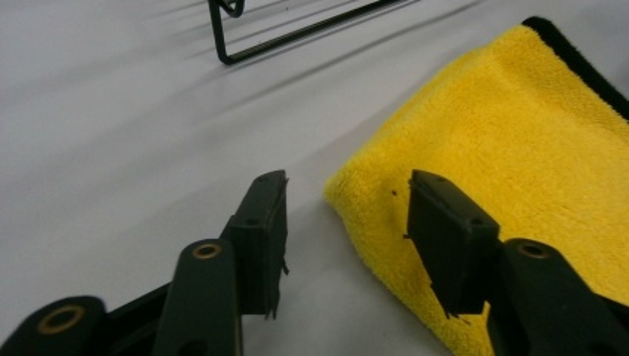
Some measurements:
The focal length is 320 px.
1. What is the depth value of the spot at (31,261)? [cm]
10.8 cm
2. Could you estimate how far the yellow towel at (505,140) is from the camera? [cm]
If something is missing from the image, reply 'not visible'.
14.5 cm
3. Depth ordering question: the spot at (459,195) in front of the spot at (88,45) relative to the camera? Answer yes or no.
yes
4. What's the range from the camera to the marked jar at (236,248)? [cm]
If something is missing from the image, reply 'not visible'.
not visible
